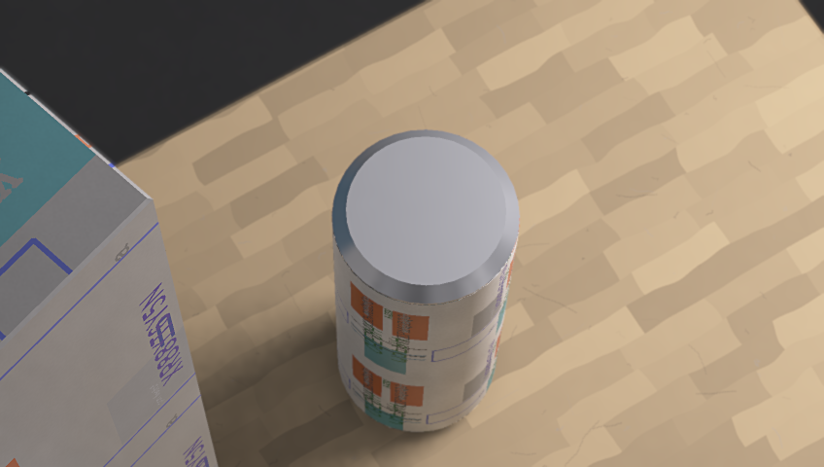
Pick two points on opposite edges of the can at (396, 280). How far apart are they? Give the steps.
Physical span ~ 5.1 cm
Edges: (334, 280), (509, 280)
Span in the image = 509 - 334 = 175 px
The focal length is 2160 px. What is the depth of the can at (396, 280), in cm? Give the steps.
Depth = focal length * physical span / span in the image = 2160 * 5.1 / 175 = 62.9 cm
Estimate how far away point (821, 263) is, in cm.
74.7
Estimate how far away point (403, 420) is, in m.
0.71
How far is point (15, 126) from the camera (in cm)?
43.8
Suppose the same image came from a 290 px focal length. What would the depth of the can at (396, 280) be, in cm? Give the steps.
Depth = focal length * physical span / span in the image = 290 * 5.1 / 175 = 8.5 cm
